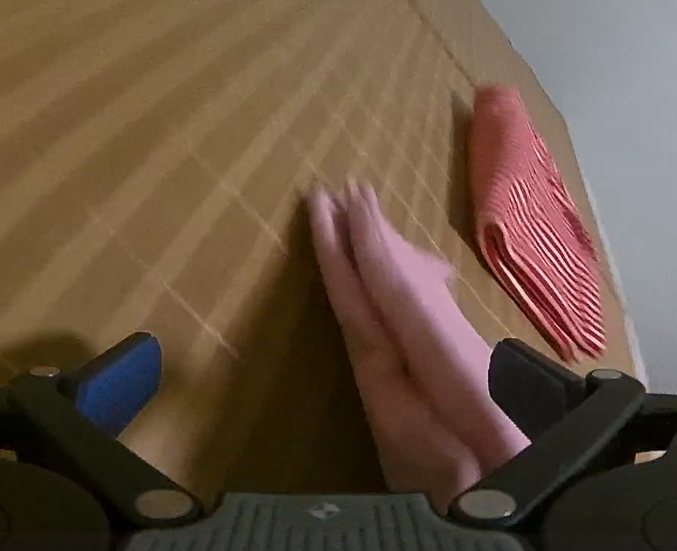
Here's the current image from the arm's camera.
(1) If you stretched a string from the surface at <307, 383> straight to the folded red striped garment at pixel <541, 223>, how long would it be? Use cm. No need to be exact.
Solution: Approximately 34 cm.
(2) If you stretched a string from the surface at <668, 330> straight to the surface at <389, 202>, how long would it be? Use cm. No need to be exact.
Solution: Approximately 227 cm.
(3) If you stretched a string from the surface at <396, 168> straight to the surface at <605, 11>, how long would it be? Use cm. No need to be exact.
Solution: Approximately 147 cm.
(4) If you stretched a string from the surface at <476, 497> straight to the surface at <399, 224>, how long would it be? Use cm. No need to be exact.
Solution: Approximately 31 cm.
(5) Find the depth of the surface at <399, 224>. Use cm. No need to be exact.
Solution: Approximately 37 cm.
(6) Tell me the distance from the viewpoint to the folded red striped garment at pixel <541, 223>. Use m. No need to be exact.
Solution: Approximately 0.50 m.
